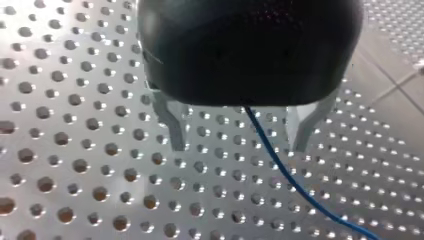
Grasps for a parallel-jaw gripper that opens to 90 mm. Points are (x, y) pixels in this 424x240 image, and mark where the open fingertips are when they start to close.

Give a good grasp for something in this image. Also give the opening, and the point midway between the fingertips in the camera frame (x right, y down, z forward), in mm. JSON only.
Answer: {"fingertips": [[272, 194], [302, 168]], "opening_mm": 37, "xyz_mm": [53, 37, 221]}

